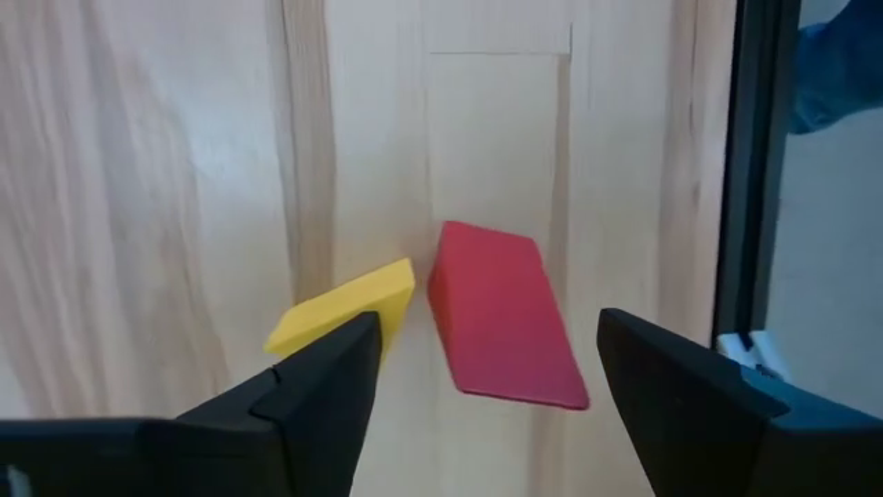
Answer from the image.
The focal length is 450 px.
what in-plane offset gets the end effector aligned with the red wedge in the wrist cam view
Use cm. Number only. Count right and up as positive.
Answer:
[0.4, 0.5]
What's the depth of the red wedge in this frame in cm? Number only.
Answer:
10.6
